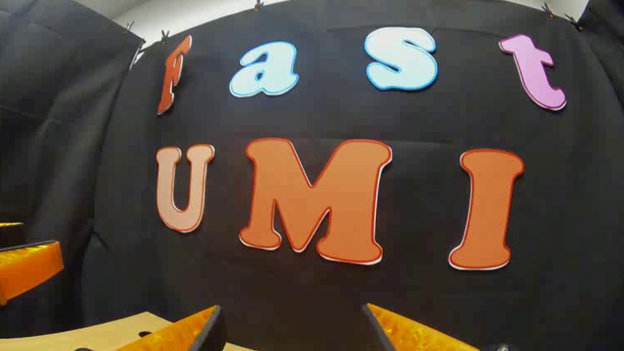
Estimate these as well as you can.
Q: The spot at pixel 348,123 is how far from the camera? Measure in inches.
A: 22.7 inches
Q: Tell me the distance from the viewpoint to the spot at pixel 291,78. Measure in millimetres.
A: 646 millimetres
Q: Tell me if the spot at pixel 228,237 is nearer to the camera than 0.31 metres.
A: no
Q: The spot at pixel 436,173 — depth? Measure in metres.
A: 0.513 metres
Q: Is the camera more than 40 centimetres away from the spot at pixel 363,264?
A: yes
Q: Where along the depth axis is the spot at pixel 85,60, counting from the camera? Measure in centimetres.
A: 61.0 centimetres
